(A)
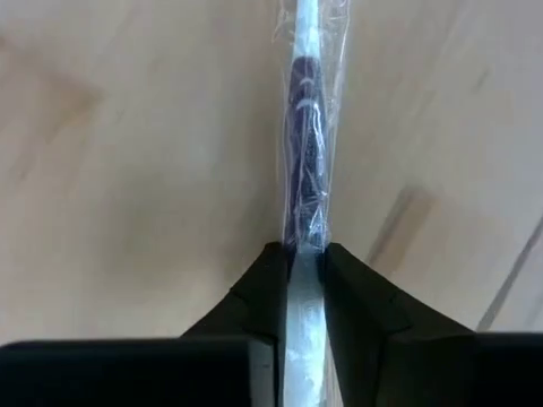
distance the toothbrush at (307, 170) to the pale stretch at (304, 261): 2.6 cm.
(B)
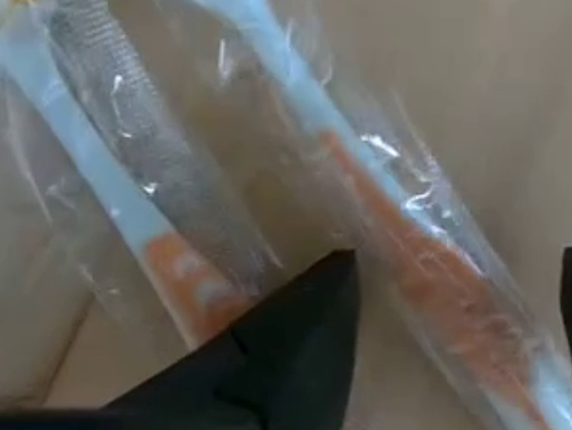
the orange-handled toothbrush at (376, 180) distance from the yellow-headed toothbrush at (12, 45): 6.0 cm.
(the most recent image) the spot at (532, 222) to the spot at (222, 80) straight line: 5.8 cm.
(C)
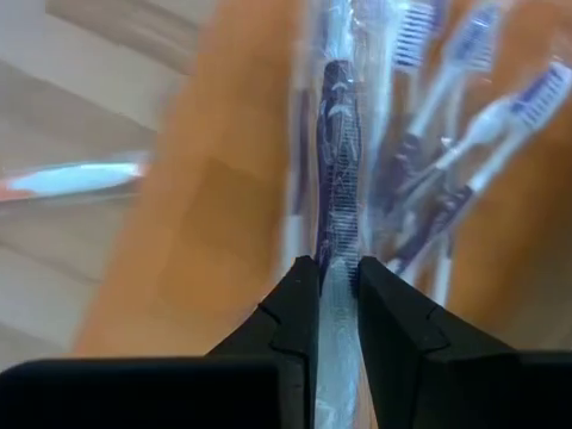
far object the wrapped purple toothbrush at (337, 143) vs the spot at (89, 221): The spot at (89, 221).
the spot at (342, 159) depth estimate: 10.3 cm.
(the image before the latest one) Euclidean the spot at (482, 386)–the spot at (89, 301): 6.7 cm.
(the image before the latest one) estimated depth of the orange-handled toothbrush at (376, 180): 10.5 cm.
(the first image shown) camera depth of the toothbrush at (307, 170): 10.2 cm.
